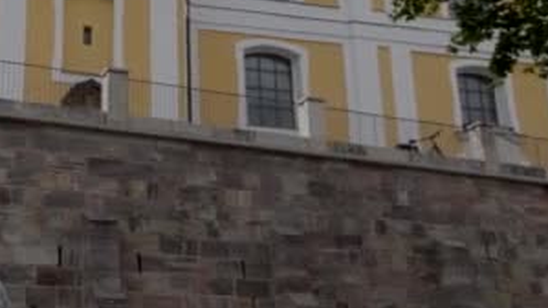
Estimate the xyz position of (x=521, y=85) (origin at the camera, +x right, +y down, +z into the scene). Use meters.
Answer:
(6.68, -1.87, 27.69)

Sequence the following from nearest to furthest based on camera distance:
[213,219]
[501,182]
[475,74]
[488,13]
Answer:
[488,13], [213,219], [501,182], [475,74]

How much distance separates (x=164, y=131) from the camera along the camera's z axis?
17.1 m

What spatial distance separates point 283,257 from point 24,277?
174 inches

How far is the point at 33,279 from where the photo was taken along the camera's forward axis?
48.8ft

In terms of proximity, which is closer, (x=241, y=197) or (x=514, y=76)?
(x=241, y=197)

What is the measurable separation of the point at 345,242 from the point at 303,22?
31.6 ft

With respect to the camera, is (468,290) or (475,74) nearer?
(468,290)

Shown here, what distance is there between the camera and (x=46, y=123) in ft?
52.7

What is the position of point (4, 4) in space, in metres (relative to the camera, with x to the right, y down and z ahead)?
(-6.02, -3.34, 21.83)

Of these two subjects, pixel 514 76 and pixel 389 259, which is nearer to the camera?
pixel 389 259

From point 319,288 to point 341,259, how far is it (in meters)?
0.78

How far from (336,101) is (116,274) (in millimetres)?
11447

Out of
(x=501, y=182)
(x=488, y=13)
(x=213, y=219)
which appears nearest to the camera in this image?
(x=488, y=13)

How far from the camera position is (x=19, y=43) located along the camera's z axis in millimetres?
21602

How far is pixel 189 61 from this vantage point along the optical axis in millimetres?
24083

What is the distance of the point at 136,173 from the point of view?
16.5 metres

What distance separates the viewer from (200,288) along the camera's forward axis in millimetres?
16121

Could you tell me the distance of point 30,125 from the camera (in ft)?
52.4

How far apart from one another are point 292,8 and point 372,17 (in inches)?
89.4

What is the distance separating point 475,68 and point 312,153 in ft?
34.5

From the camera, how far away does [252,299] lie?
1649cm

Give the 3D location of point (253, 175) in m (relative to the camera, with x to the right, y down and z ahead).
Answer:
(-0.36, 0.37, 17.67)
